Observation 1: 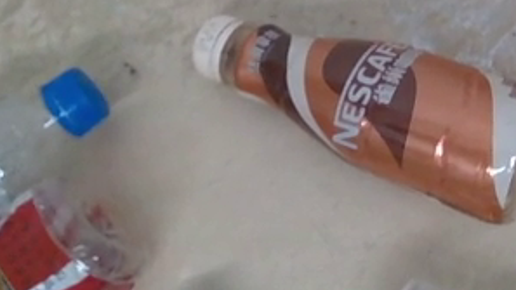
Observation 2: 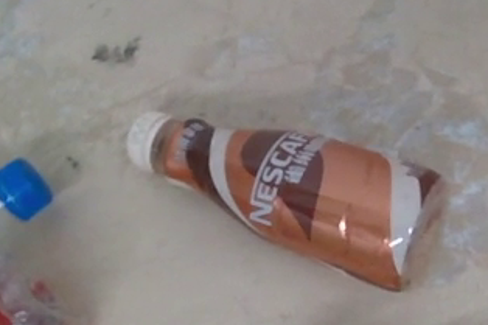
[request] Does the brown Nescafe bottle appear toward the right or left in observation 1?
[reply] Right.
